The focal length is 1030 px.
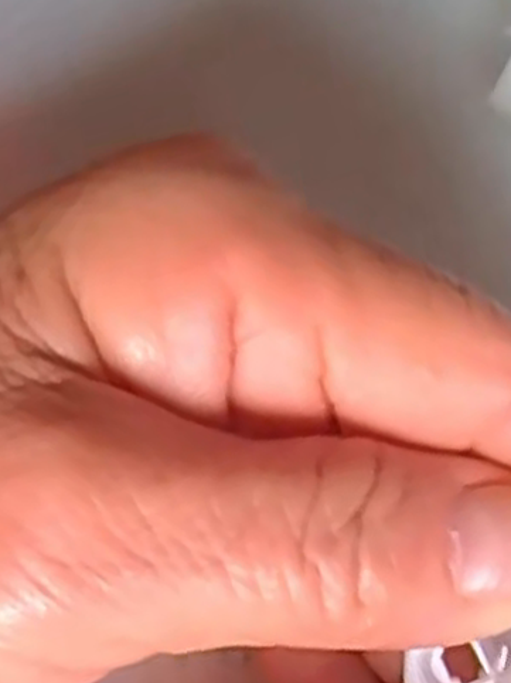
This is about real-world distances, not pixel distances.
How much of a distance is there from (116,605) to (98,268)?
0.113ft

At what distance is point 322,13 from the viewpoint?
22.7 cm

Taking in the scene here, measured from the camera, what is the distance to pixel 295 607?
10.7 centimetres

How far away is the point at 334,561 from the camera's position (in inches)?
4.18

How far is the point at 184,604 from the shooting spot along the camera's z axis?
10.3 cm

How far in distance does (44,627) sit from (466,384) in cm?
5.1

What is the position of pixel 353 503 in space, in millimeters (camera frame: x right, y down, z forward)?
(10, 17, 107)

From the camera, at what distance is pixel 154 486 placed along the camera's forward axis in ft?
0.33

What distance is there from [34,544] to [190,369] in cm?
2.5

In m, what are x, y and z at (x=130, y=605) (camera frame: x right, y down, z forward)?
(-0.012, 0.025, 0.101)

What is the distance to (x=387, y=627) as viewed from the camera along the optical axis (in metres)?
0.11

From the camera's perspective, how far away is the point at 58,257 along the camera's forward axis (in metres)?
0.11

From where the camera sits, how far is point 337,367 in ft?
0.37

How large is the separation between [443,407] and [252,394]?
0.071ft

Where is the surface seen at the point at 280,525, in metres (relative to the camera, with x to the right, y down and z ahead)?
(0.003, 0.019, 0.105)

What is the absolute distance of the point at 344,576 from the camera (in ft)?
0.35
